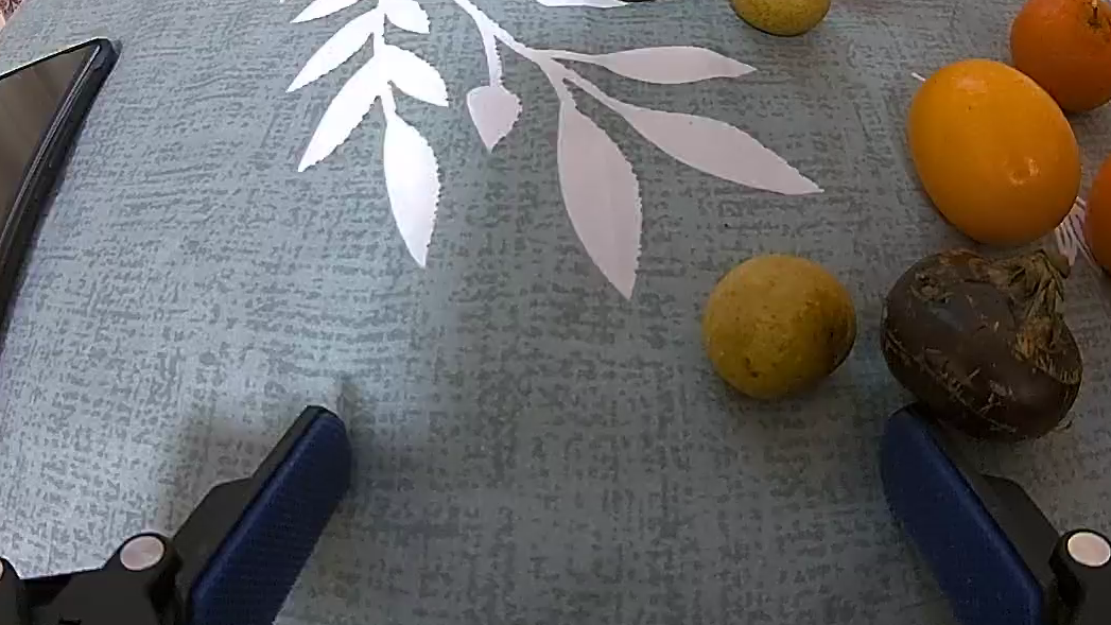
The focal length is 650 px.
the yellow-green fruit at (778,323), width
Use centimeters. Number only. 2.6
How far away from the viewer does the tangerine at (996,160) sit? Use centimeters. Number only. 11.8
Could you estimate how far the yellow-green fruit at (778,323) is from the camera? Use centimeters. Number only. 10.3
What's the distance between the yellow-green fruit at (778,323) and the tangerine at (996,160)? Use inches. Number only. 2.5
